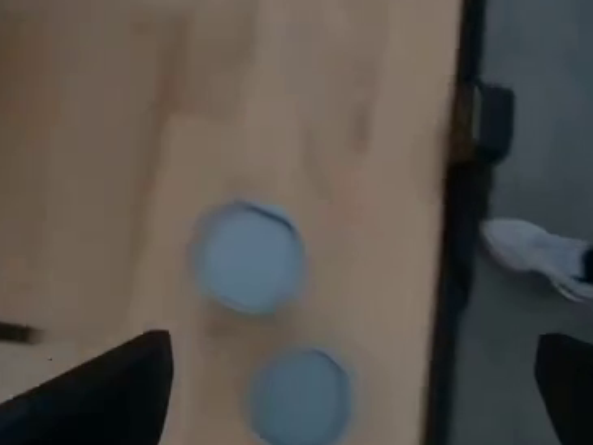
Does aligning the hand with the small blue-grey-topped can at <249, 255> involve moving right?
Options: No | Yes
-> No
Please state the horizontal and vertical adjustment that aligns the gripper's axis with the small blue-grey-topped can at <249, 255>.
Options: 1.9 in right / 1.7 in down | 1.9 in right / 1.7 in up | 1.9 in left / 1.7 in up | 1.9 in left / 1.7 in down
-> 1.9 in left / 1.7 in down
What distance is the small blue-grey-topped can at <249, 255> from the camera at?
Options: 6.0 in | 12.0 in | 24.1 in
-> 12.0 in
